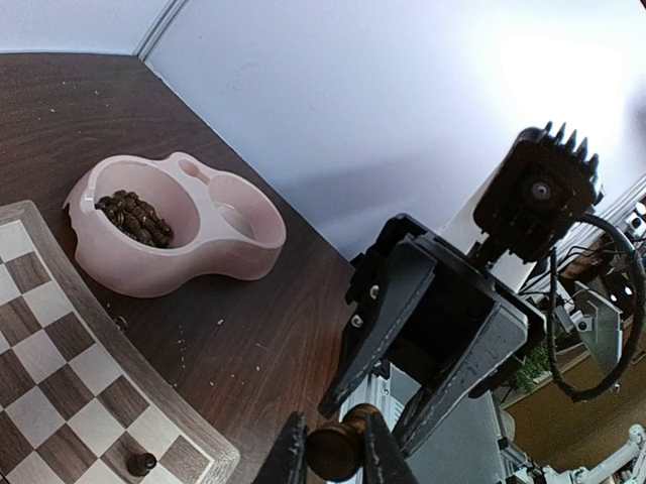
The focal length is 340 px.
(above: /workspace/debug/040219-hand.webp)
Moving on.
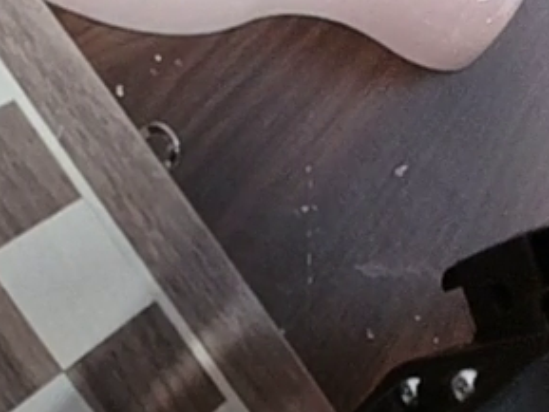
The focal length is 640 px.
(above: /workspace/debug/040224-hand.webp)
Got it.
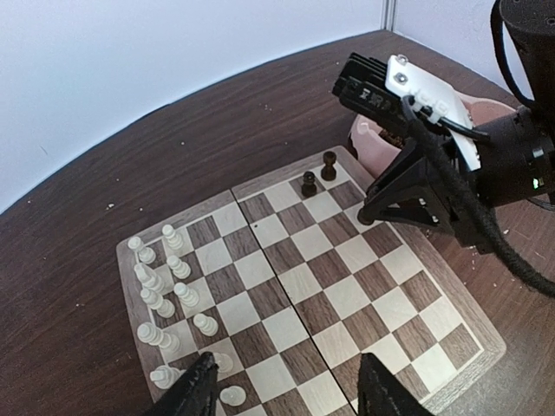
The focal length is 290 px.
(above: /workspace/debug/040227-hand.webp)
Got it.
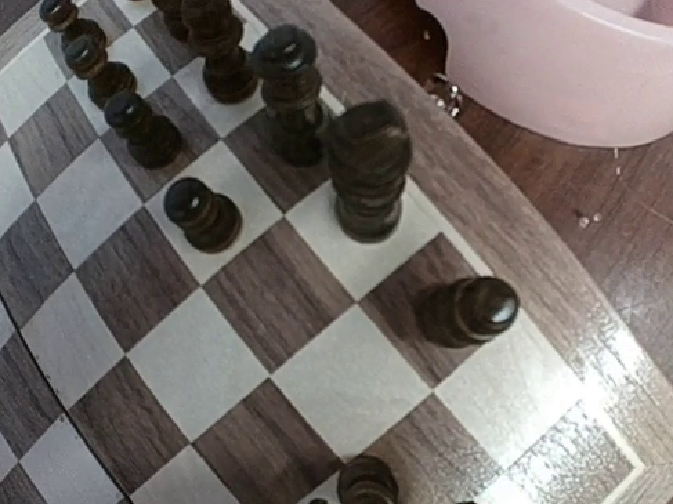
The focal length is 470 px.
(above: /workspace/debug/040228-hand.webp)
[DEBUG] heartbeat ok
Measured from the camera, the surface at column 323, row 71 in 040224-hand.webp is 0.260 m away.
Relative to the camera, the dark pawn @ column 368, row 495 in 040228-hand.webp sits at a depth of 0.090 m.
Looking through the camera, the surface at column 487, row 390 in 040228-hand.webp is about 0.114 m away.
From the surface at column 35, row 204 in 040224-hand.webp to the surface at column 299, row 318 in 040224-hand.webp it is 0.098 m.
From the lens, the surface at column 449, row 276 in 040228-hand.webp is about 0.120 m away.
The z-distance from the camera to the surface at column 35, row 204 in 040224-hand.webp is 0.141 m.
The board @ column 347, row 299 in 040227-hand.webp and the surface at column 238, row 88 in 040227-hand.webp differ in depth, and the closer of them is the board @ column 347, row 299 in 040227-hand.webp.
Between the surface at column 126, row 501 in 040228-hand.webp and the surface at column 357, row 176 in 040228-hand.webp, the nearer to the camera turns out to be the surface at column 357, row 176 in 040228-hand.webp.
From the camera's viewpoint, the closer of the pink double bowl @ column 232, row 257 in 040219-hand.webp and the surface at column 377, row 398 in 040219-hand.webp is the pink double bowl @ column 232, row 257 in 040219-hand.webp.
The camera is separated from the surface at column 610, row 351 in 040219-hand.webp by 0.591 m.
